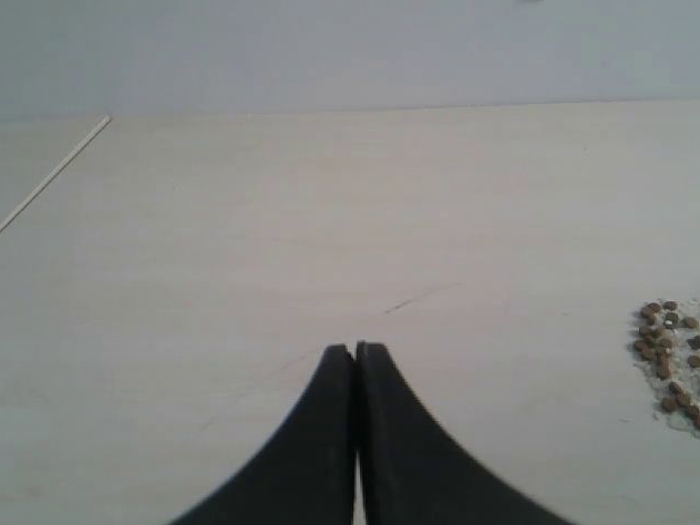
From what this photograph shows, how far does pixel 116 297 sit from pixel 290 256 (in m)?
0.13

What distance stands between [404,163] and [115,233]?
0.28 metres

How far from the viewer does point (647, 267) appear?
40.2 cm

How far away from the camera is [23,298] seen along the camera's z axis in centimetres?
42.0

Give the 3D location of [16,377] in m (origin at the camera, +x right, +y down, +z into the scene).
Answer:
(-0.215, 0.074, 0.358)

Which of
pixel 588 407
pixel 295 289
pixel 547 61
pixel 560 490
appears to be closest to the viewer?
pixel 560 490

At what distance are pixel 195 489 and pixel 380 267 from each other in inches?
7.98

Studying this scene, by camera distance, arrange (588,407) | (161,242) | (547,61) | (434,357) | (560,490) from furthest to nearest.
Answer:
(547,61) → (161,242) → (434,357) → (588,407) → (560,490)

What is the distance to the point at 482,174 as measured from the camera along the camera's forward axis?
0.53m

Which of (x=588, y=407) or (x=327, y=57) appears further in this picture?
(x=327, y=57)

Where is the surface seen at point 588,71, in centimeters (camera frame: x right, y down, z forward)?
(27.4, -21.9, 62.3)

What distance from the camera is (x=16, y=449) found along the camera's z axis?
0.32 meters

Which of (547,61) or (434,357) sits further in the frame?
(547,61)

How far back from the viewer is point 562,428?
0.30 m

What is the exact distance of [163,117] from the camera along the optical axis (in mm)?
687

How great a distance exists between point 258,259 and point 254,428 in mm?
158

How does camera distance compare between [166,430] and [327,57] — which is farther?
[327,57]

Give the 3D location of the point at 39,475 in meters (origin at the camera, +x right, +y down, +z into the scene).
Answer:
(-0.167, 0.115, 0.301)

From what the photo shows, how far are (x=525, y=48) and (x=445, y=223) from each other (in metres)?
0.28

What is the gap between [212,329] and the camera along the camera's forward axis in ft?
1.25

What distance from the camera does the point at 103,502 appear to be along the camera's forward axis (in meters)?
0.29

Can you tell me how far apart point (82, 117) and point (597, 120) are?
0.62 m

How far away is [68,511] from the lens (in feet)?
0.93
